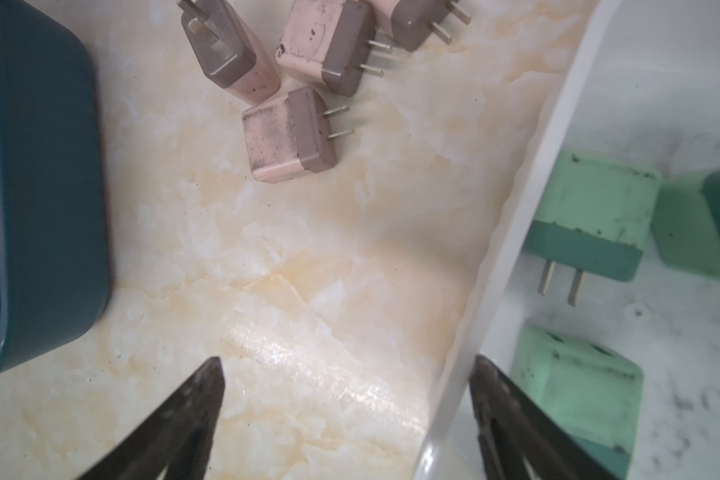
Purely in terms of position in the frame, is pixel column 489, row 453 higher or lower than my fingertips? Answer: In the frame, pixel column 489, row 453 appears lower than the fingertips.
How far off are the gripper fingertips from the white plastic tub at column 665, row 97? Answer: Distance is 19.3 cm.
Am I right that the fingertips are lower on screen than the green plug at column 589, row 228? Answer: Yes.
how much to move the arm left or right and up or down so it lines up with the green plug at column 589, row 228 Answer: That's 10.1 cm to the right and 2.9 cm up.
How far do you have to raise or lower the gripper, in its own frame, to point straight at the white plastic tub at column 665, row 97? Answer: The up/down move of the end effector in its own frame that lines it up with the white plastic tub at column 665, row 97 is 7.3 cm up.
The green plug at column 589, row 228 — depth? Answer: The depth is 12.4 cm.
